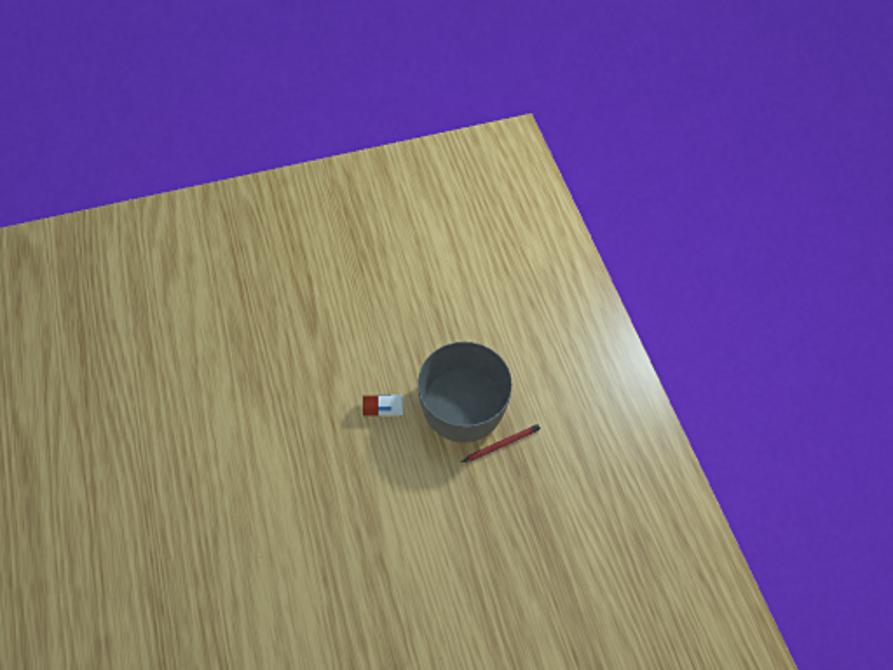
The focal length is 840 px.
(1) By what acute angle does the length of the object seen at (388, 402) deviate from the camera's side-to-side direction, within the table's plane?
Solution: 1 deg
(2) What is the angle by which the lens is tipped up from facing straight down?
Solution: 30 deg
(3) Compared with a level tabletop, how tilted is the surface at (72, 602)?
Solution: 0 deg
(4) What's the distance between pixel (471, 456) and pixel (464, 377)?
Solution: 110 mm
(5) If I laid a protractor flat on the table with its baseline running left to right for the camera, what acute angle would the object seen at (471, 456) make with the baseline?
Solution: 26 deg
